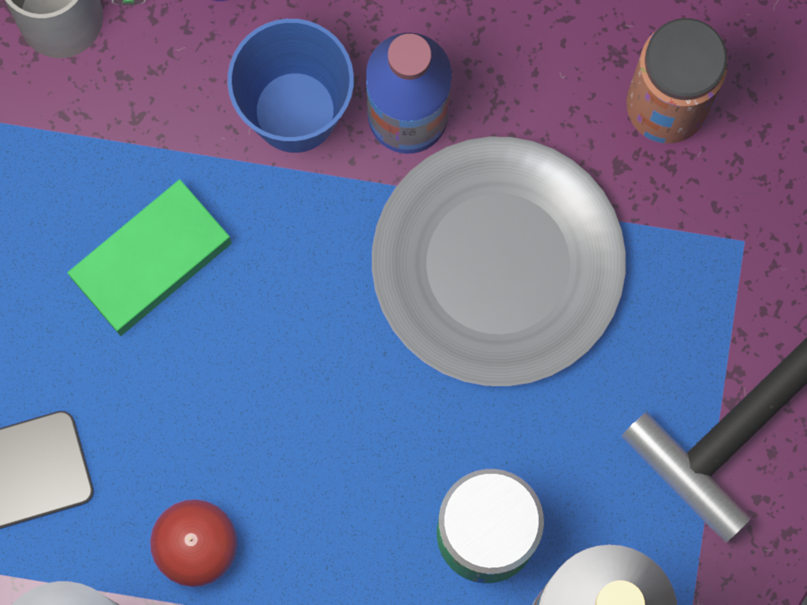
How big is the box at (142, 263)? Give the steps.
True size ≈ 10.9 cm
Opposite edges: (93, 304), (206, 210)
Size in the image = √((206 − 93)² + (304 − 210)²) = 147 px
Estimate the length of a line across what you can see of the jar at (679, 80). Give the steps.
True size ≈ 6.1 cm
Opposite edges: (637, 65), (717, 95)
Size in the image = √((717 − 637)² + (95 − 65)²) = 85 px
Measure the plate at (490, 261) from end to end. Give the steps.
True size ≈ 19.0 cm
Opposite edges: (372, 261), (625, 261)
Size in the image = 625 − 372 = 253 px
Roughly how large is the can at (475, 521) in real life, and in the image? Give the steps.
True size ≈ 7.3 cm
Opposite edges: (439, 509), (538, 542)
Size in the image = √((538 − 439)² + (542 − 509)²) = 104 px
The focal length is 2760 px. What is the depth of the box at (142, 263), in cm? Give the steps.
Distance = focal length × true size / size in the image = 2760 × 10.9 / 147 = 204.7 cm
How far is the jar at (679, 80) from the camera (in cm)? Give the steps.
Distance = focal length × true size / size in the image = 2760 × 6.1 / 85 = 198.1 cm
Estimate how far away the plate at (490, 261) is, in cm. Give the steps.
Distance = focal length × true size / size in the image = 2760 × 19.0 / 253 = 207.3 cm
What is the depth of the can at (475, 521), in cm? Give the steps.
Distance = focal length × true size / size in the image = 2760 × 7.3 / 104 = 193.7 cm
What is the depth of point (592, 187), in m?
2.077
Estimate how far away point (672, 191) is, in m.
2.093
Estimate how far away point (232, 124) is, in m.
2.101
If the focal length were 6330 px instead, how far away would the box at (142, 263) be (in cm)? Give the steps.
Distance = focal length × true size / size in the image = 6330 × 10.9 / 147 = 469.4 cm
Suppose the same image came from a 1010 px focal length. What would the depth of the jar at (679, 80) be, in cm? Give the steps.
Distance = focal length × true size / size in the image = 1010 × 6.1 / 85 = 72.5 cm
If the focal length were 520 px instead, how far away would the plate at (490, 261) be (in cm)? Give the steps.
Distance = focal length × true size / size in the image = 520 × 19.0 / 253 = 39.1 cm
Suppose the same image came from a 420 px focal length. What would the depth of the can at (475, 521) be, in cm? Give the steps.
Distance = focal length × true size / size in the image = 420 × 7.3 / 104 = 29.5 cm
